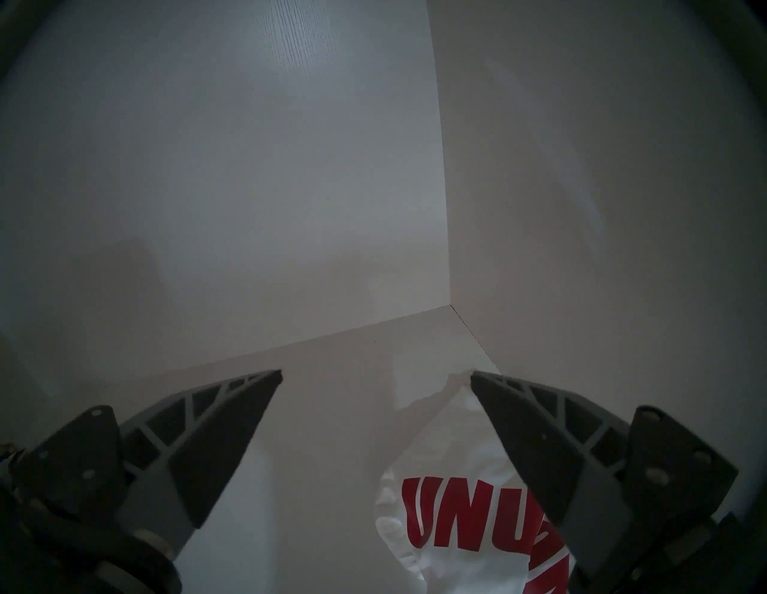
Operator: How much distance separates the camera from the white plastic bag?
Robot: 213 millimetres
